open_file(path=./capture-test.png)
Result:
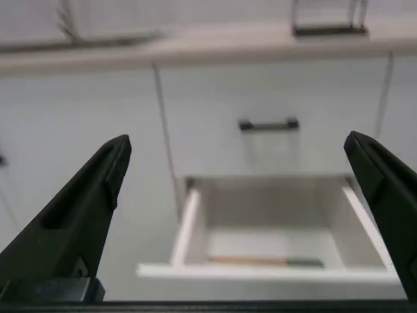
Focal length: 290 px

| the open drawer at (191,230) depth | 19 in |
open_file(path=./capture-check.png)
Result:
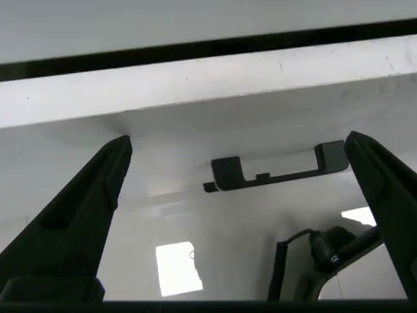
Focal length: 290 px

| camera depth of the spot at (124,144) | 5 in |
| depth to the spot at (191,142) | 6 in |
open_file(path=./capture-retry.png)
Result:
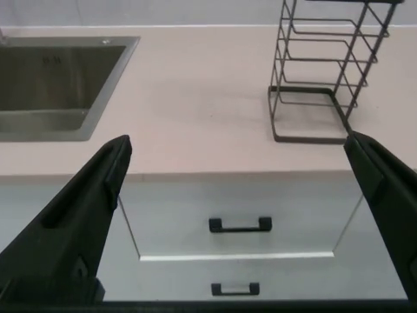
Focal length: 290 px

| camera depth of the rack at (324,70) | 23 in |
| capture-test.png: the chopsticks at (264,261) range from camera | 23 in |
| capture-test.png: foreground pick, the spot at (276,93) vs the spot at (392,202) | The spot at (392,202) |
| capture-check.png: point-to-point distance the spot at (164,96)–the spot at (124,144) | 1 in |
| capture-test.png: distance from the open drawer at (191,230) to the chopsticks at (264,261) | 8 in |
